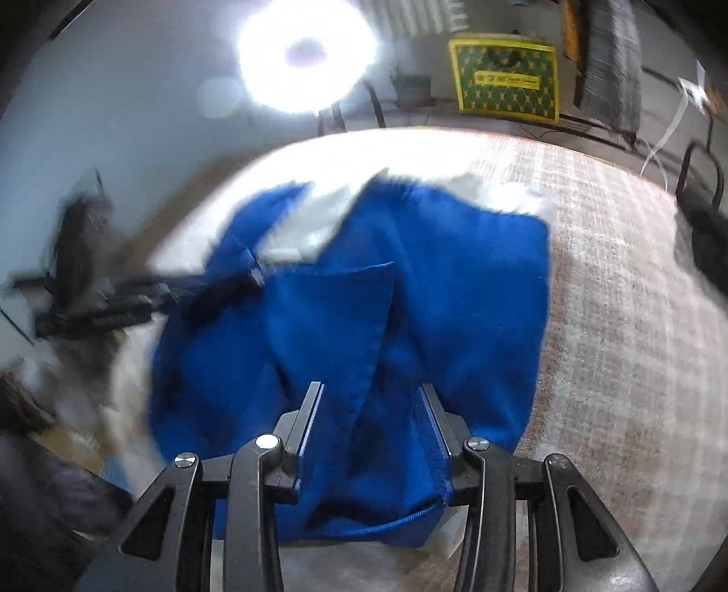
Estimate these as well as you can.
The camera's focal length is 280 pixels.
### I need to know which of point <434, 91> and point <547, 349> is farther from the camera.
Point <434, 91>.

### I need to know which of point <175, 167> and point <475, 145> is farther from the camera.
Point <175, 167>.

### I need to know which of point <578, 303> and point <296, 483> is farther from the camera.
Point <578, 303>.

